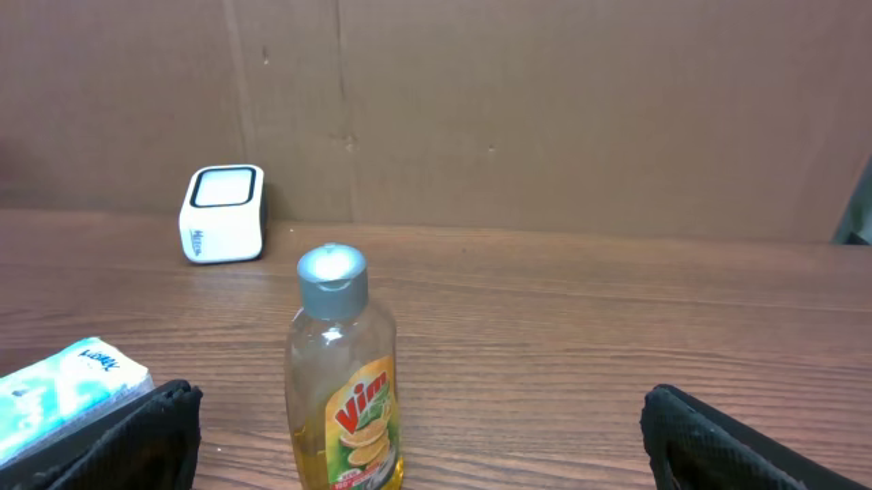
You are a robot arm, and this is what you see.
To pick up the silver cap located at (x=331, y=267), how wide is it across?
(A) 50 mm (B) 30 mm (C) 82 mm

(B) 30 mm

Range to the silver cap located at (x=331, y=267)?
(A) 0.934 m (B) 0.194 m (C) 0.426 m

(B) 0.194 m

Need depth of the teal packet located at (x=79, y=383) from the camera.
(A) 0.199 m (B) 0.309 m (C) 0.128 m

(A) 0.199 m

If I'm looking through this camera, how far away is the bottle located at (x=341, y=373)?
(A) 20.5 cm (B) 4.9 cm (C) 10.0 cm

(A) 20.5 cm

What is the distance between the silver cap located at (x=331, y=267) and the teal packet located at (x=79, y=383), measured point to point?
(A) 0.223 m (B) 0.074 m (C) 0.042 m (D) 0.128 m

(D) 0.128 m

